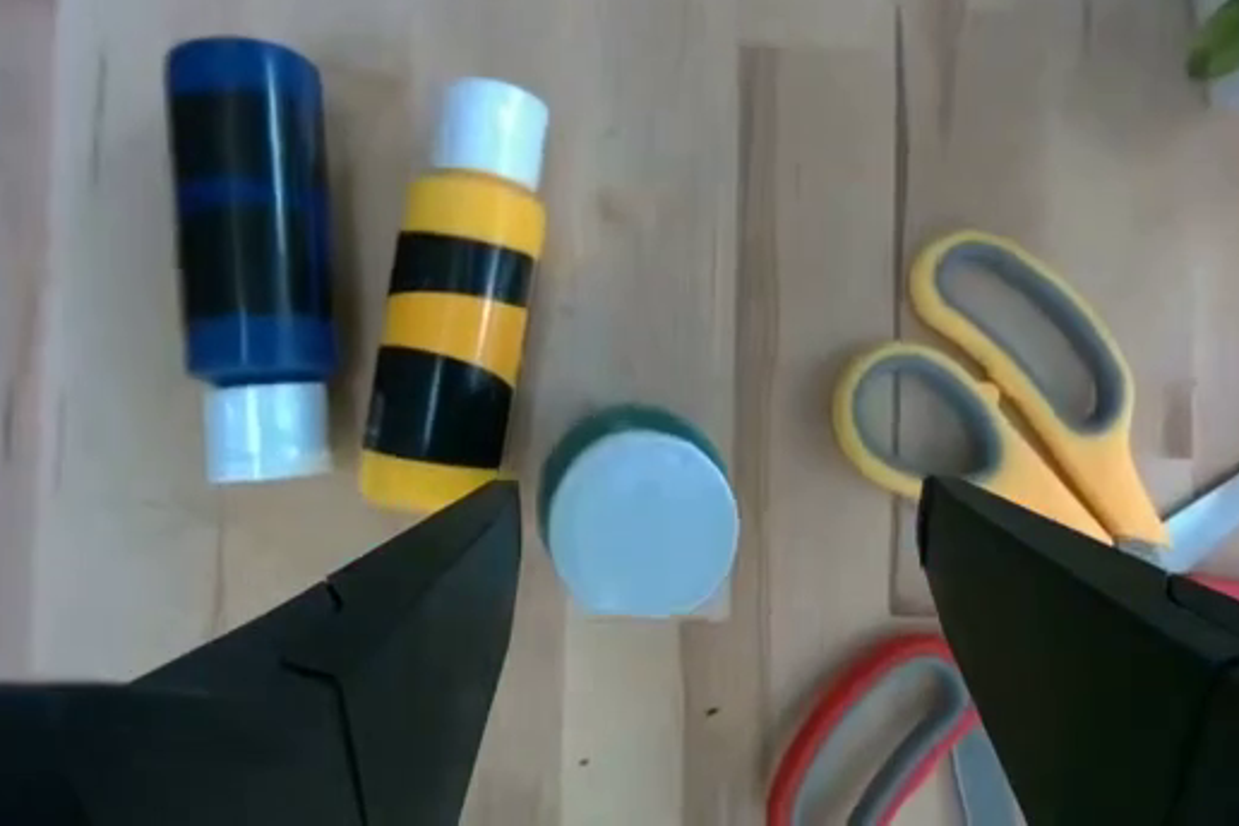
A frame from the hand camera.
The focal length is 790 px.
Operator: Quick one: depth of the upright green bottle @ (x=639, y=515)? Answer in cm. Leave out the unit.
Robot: 10.9
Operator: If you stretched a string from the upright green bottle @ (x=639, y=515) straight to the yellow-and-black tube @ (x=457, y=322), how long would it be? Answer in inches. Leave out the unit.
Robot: 3.3
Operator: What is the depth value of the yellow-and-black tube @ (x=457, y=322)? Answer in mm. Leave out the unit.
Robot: 174
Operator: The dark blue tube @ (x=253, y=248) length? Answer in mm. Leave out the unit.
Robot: 98
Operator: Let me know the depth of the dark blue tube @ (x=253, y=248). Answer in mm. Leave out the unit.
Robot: 172
